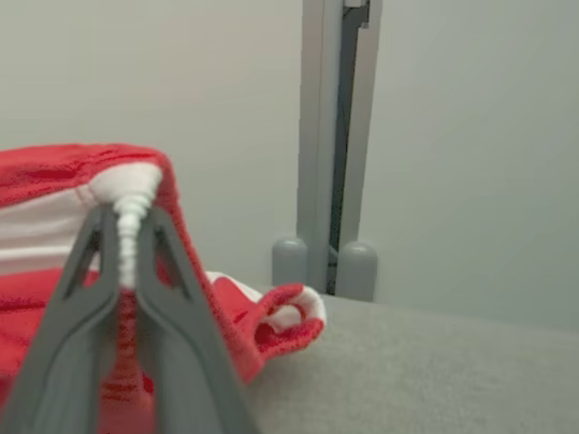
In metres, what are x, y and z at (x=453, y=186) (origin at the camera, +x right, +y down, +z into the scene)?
(0.149, -0.030, 0.561)

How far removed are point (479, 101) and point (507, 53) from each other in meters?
0.045

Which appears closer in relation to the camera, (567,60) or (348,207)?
(567,60)

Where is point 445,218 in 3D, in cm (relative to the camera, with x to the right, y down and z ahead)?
(14.6, 0.0, 57.8)

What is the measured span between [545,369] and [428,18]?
12.51 inches

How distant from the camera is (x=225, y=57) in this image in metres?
0.529

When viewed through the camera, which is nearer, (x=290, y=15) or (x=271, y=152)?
(x=290, y=15)

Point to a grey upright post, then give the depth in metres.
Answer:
(320, 57), 0.521 metres

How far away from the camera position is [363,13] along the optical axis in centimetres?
50.8

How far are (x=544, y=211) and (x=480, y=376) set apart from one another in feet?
1.058

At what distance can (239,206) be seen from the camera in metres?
0.600

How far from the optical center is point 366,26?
51.0cm

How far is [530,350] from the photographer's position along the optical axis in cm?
30.7

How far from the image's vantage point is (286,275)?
2.022 feet

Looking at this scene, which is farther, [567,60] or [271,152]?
[271,152]

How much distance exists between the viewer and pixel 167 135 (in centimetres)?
57.2

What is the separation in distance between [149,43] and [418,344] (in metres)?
0.395

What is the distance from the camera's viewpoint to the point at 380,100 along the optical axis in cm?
53.4
